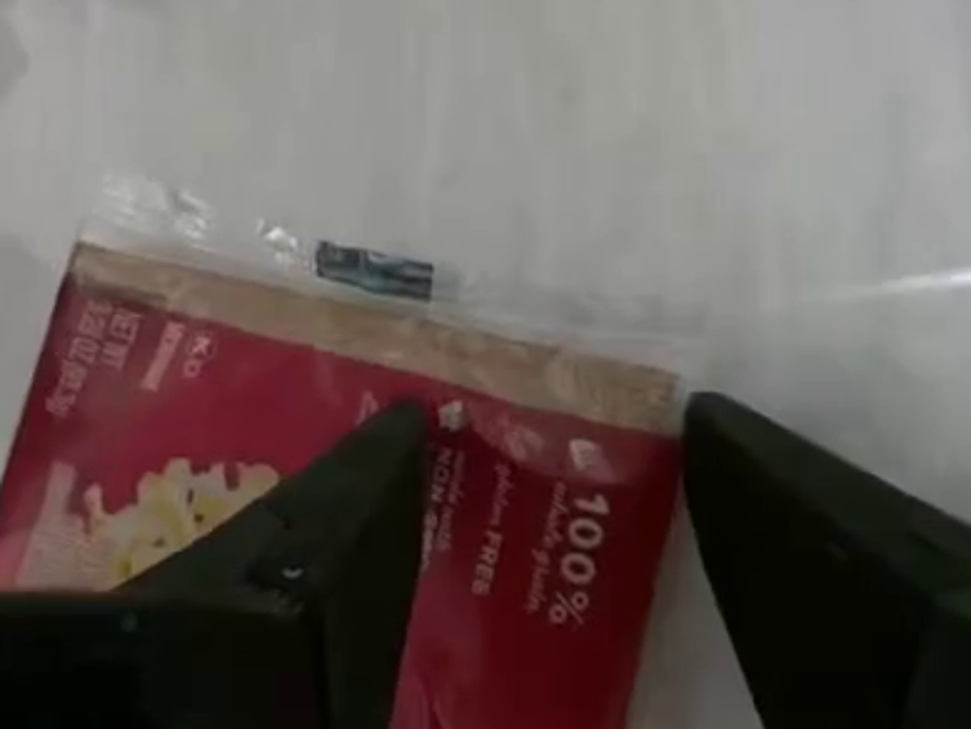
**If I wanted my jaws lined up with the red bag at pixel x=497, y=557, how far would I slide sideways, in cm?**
About 0.8 cm left.

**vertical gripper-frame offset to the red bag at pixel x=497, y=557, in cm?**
You need 0.9 cm down.

